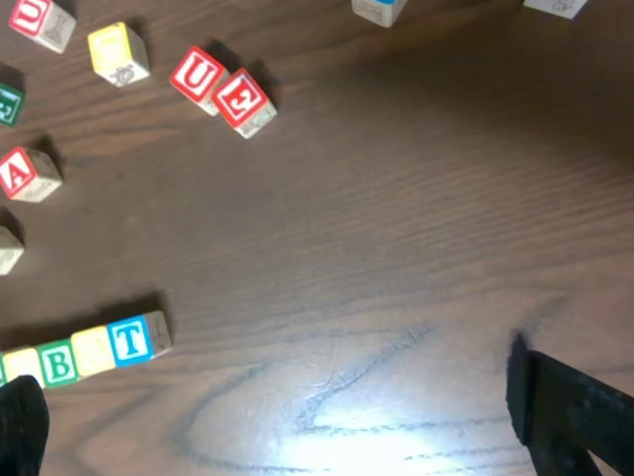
shallower of the point at column 541, row 46 and the point at column 4, row 14: the point at column 541, row 46
which nearer the point at column 4, row 468 or the point at column 464, row 254: the point at column 4, row 468
lens-to-point at column 104, row 153 distance: 34.1 centimeters
the point at column 104, row 153 distance from the point at column 464, row 254: 27.3 centimeters
measured depth of the point at column 629, row 332: 29.2 centimeters
spatial distance the point at column 4, row 468 to the point at column 4, row 14: 41.9 centimeters
the point at column 214, row 148 z-depth: 33.0 centimeters
